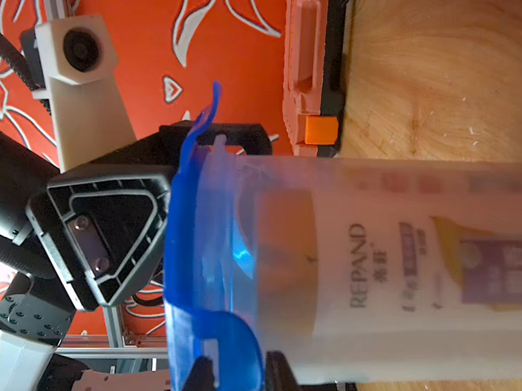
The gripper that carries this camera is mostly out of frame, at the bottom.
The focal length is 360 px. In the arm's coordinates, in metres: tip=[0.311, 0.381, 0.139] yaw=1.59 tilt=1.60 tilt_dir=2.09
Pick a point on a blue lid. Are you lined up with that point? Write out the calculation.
Blue lid: at (206, 330)
Where the gripper would land if lowered vertically: (256, 374)
Gap right in the image ~ 0.009 m, after correcting for the viewing angle (in raw pixels, the point is left of the landing spot)
Gap up in the image ~ -0.002 m
Image right, in the arm's axes = (cos(yaw), sin(yaw)) = (cos(1.59), sin(1.59)) = (-0.019, 1.000)
Image up, in the arm's axes = (-sin(yaw), cos(yaw)) = (-1.000, -0.019)
Move = gap right * image right + gap up * image up = 0.009 * (-0.019, 1.000) + (-0.002) * (-1.000, -0.019) = (0.002, 0.009) m
Goal = tip + move = (0.311, 0.381) + (0.002, 0.009) = (0.313, 0.390) m
Distance to move = sqrt(0.002**2 + 0.009**2) = 0.009 m
Lined up (within 0.02 m)? 0.009 < 0.02, so yes
